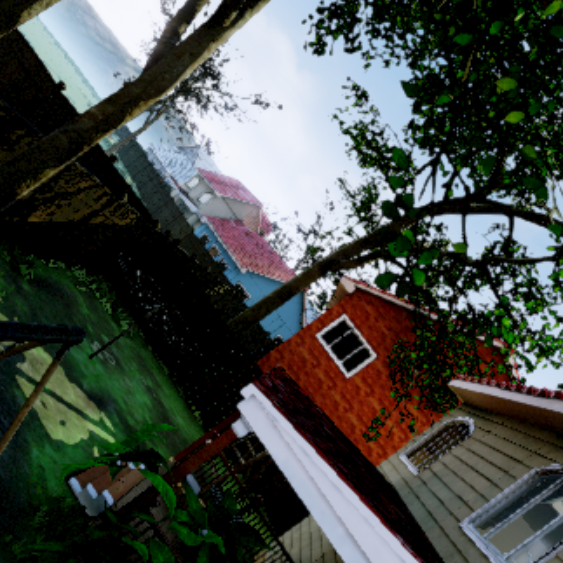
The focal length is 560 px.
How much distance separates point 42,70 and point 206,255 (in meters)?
23.6

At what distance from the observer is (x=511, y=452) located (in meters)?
9.20

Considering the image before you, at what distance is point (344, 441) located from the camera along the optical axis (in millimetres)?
9817

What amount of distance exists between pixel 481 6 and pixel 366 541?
16.1ft

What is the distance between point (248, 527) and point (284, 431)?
1159mm

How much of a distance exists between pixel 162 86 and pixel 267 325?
40.8 metres

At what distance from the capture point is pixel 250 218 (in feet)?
205

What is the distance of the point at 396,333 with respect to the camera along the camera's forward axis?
21.9m

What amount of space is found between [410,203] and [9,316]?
8652mm

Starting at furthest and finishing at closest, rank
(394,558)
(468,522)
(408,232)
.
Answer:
(468,522) → (394,558) → (408,232)

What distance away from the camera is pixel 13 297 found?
394 inches

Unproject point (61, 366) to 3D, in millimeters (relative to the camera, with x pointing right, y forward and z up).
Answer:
(-4093, 10061, -1553)

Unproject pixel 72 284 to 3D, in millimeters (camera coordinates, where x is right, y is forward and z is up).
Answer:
(-5392, 13836, -61)

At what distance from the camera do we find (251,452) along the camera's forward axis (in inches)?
487

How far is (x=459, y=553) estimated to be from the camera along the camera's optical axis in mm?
7431

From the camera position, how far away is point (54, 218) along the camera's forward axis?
11709 mm

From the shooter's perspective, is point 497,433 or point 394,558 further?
point 497,433

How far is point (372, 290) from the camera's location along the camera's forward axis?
21778 mm

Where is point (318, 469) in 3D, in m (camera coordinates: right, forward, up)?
(0.34, 5.84, -1.90)

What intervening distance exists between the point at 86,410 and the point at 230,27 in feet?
22.6

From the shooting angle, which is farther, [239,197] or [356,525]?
[239,197]

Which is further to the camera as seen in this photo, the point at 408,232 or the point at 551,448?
the point at 551,448

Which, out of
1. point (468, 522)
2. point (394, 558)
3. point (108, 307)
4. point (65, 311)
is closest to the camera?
point (394, 558)
